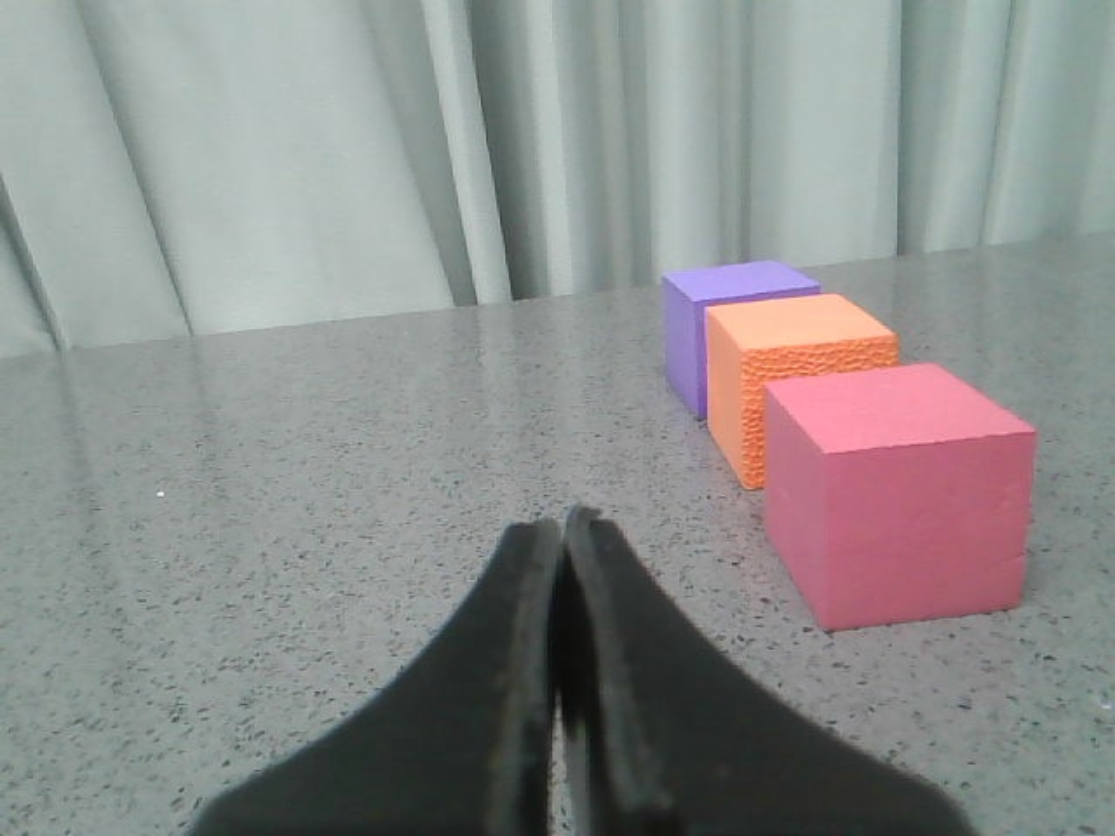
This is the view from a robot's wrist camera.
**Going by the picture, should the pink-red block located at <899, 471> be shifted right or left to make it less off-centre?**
left

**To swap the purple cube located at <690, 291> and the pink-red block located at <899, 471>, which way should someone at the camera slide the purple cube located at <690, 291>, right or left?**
right

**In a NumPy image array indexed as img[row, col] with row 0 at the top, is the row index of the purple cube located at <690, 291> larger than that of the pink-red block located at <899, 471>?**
no

